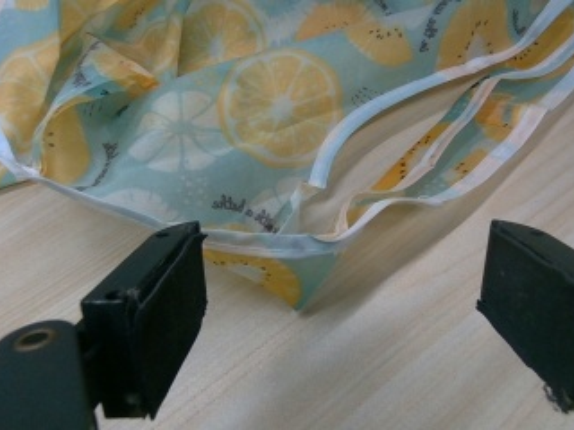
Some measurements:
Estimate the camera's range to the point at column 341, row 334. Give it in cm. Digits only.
13.6
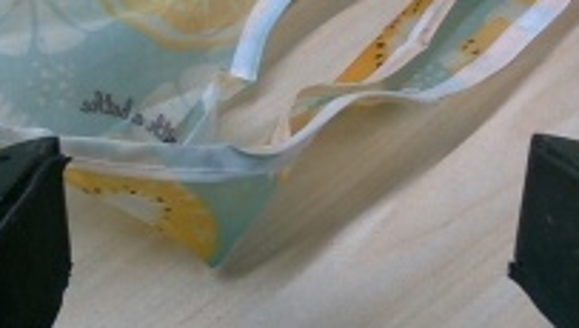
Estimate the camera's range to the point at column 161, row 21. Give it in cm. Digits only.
16.2
